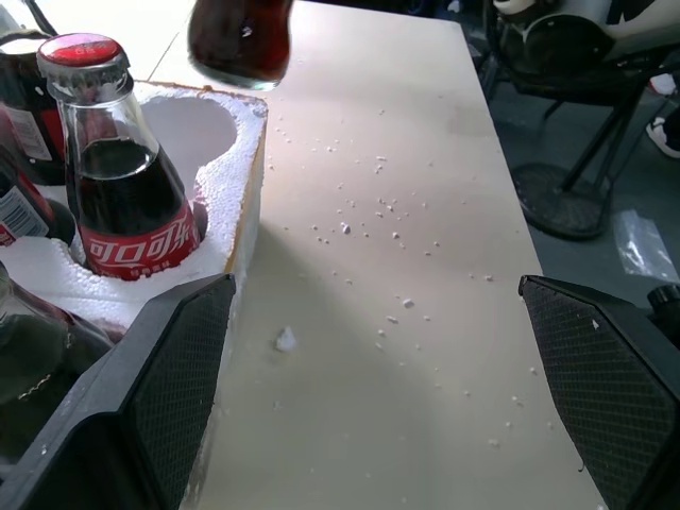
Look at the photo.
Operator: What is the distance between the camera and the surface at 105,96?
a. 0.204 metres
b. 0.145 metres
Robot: b
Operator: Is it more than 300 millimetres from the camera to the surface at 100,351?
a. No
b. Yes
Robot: a
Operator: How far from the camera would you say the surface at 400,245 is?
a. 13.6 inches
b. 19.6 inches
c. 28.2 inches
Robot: a
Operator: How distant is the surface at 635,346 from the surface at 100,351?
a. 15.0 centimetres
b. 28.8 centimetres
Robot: a
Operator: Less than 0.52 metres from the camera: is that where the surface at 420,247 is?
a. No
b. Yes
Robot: b
